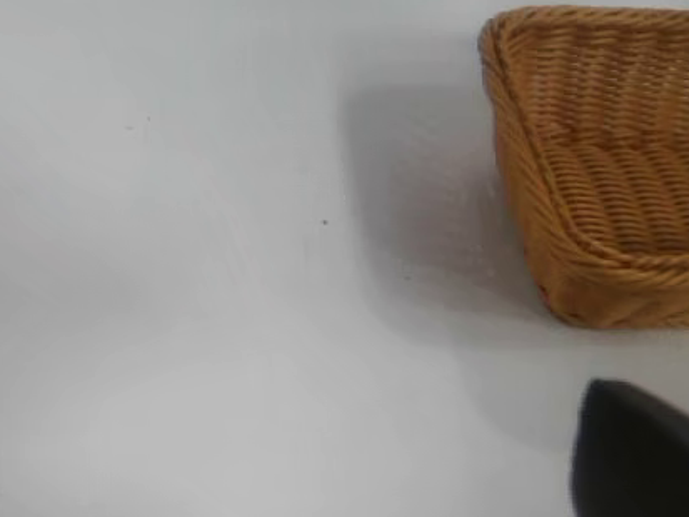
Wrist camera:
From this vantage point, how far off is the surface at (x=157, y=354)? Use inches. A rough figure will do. 16
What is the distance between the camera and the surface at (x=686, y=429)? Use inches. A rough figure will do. 4
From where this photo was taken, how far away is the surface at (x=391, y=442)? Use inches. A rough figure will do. 15
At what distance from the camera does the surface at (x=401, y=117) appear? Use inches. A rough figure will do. 22
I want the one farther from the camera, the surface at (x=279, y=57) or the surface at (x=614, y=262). surface at (x=279, y=57)
